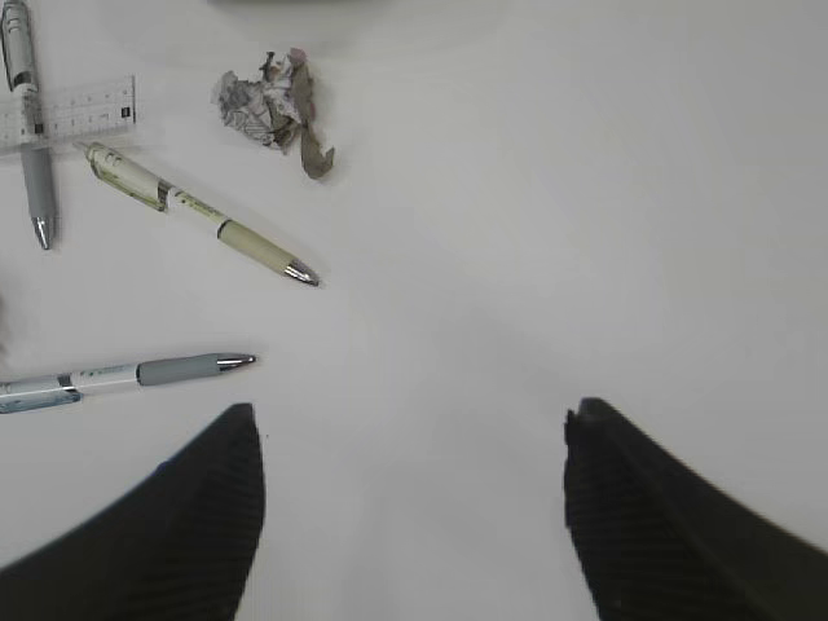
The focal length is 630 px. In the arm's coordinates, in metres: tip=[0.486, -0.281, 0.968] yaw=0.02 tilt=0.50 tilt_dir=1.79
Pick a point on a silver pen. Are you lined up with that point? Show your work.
Silver pen: pixel (49, 391)
Going straight down, the gripper lands at: (444, 364)
Error right in the image ≈ -0.190 m
Error up in the image ≈ -0.011 m
Image right, in the arm's axes = (cos(yaw), sin(yaw)) = (cos(0.02), sin(0.02)) = (1.000, 0.020)
Image up, in the arm's axes = (-sin(yaw), cos(yaw)) = (-0.020, 1.000)
Move = error right × image right + error up × image up = -0.190 × (1.000, 0.020) + (-0.011) × (-0.020, 1.000) = (-0.190, -0.015) m
Target = tip + move = (0.486, -0.281) + (-0.190, -0.015) = (0.296, -0.296) m
Length of the move = √((-0.190)² + (-0.015)²) = 0.191 m
Lined up (within 0.02 m)? 0.191 ≥ 0.02, so no
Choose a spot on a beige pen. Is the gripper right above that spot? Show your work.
Beige pen: pixel (113, 168)
Going straight down, the gripper lands at: (444, 364)
Error right in the image ≈ -0.166 m
Error up in the image ≈ 0.098 m
Image right, in the arm's axes = (cos(yaw), sin(yaw)) = (cos(0.02), sin(0.02)) = (1.000, 0.020)
Image up, in the arm's axes = (-sin(yaw), cos(yaw)) = (-0.020, 1.000)
Move = error right × image right + error up × image up = -0.166 × (1.000, 0.020) + 0.098 × (-0.020, 1.000) = (-0.168, 0.095) m
Target = tip + move = (0.486, -0.281) + (-0.168, 0.095) = (0.318, -0.186) m
Length of the move = √((-0.168)² + 0.095²) = 0.193 m
Lined up (within 0.02 m)? 0.193 ≥ 0.02, so no
